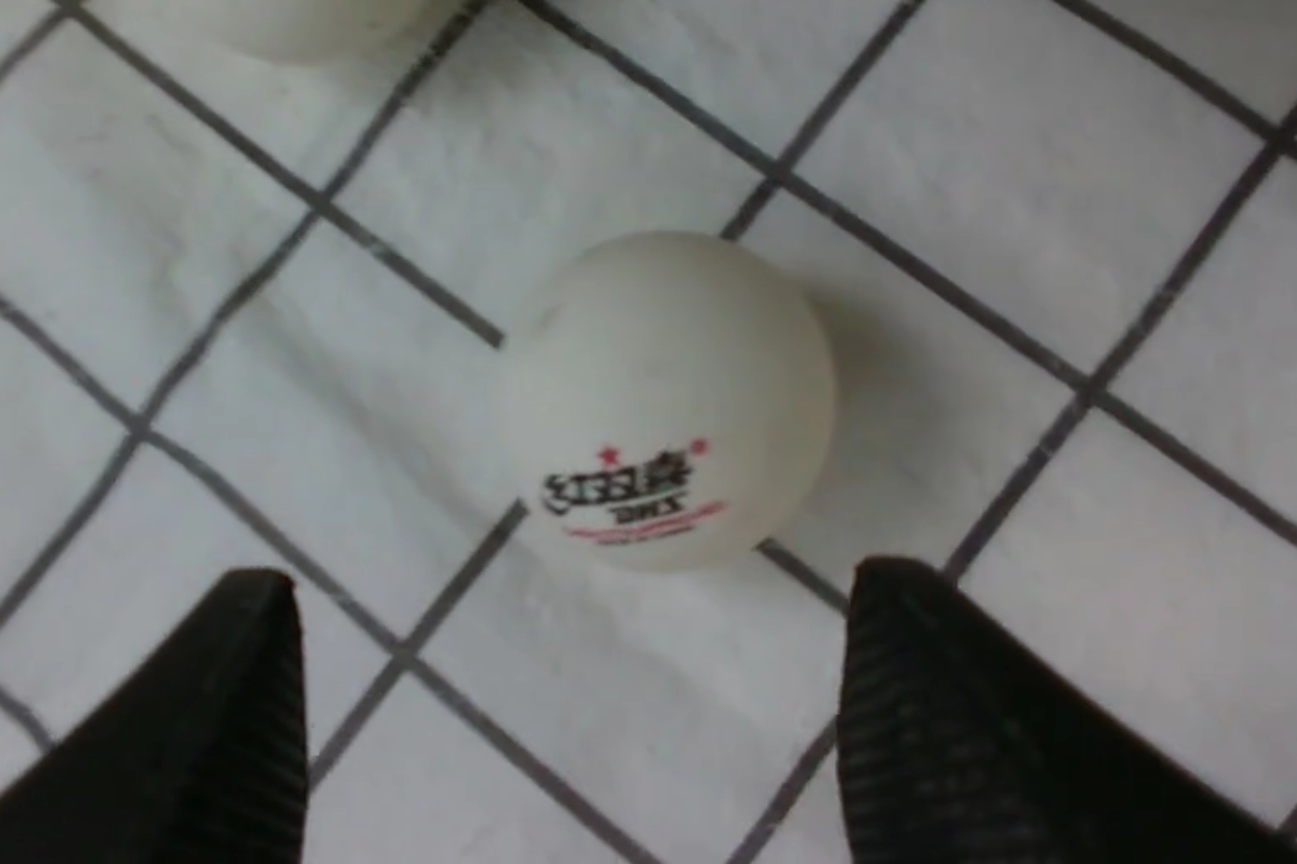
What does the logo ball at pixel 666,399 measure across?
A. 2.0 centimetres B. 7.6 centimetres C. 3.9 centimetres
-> C.
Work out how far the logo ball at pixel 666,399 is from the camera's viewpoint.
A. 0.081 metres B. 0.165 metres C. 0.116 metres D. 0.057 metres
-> B.
